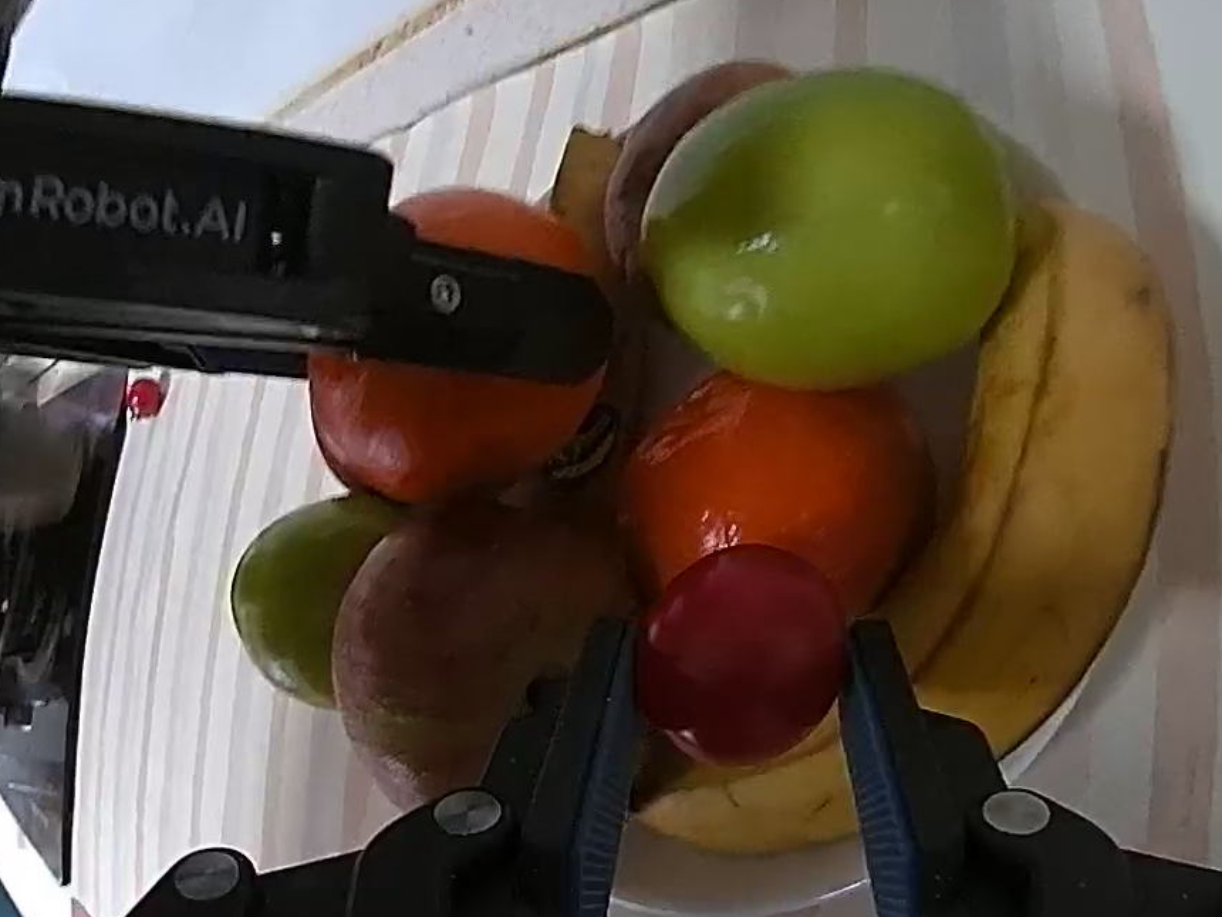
Input: How wide is the small red fruit at (x=739, y=673) from the gripper's point of view? Give it in m. A rough figure will do.
Output: 0.03
Input: I need the width of the green apple at (x=836, y=225). Give it in m. A rough figure will do.
Output: 0.06
Input: Straight-line distance, the green apple at (x=836, y=225) to the banana at (x=1070, y=481)? Give it in m. A rough figure will do.
Output: 0.05
Input: Work out how far the green apple at (x=836, y=225) is from the camera's viewpoint. Give it in m. A rough figure will do.
Output: 0.13
